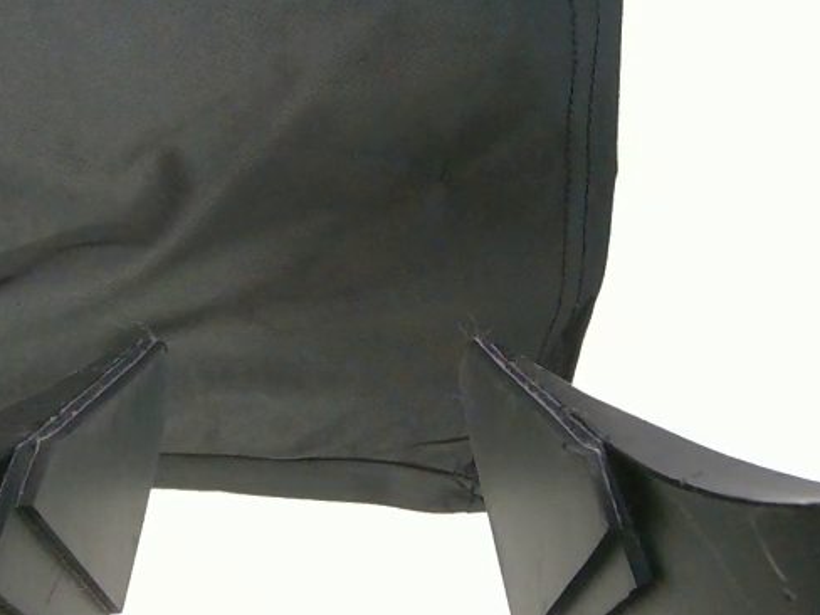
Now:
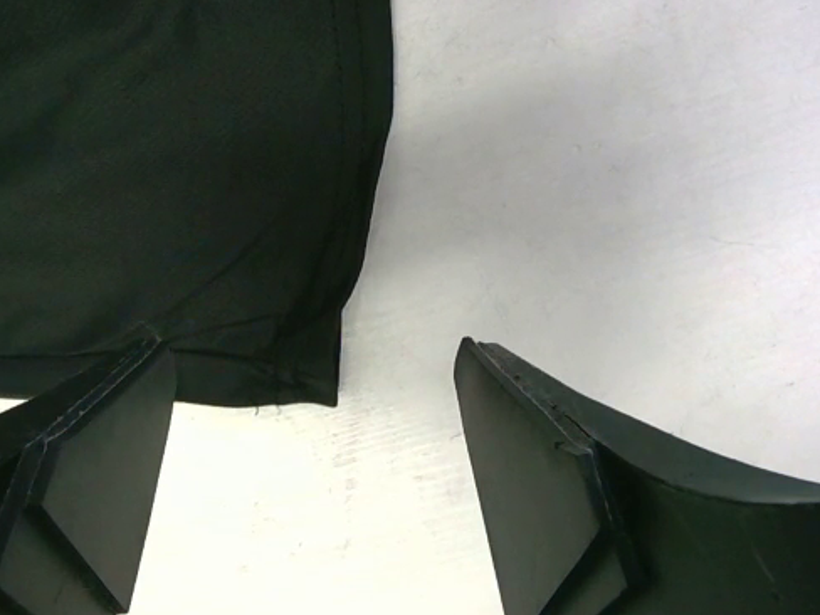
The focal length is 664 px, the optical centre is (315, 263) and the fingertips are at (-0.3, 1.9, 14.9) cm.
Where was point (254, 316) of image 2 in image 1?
[455, 436]
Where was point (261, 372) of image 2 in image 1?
[461, 486]
